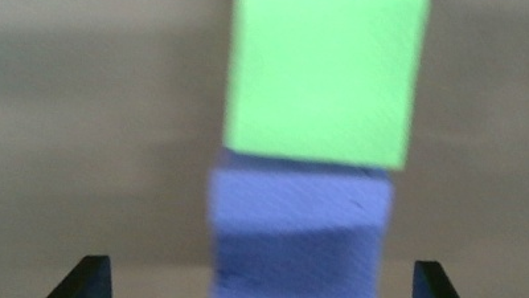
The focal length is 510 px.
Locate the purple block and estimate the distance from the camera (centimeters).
(298, 252), 16.5 centimetres

